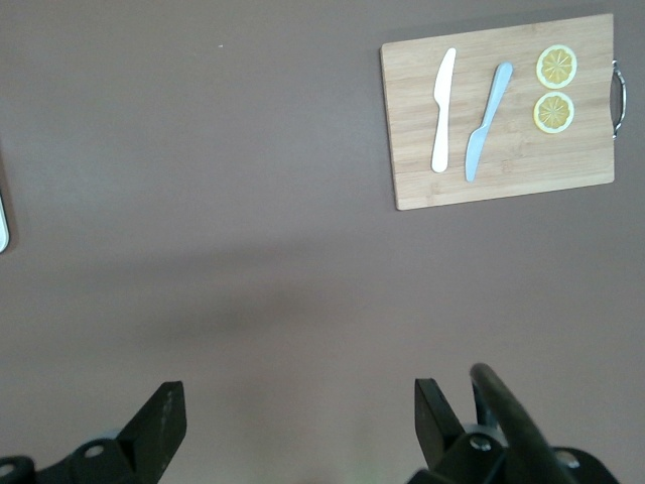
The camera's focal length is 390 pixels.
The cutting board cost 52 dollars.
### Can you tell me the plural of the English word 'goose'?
Geese

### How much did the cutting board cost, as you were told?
The cutting board cost 52 dollars.

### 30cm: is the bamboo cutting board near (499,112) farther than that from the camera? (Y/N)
Y

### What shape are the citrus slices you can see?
The citrus slices are round.

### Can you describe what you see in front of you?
I see a plain grey-brown surface with a light wooden board lying near the top right, holding two knives and two lemon slices. Black gripper parts show along the bottom, and a pale object is partly cut off at the left edge.

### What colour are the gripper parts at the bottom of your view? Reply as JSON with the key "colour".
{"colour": "black"}

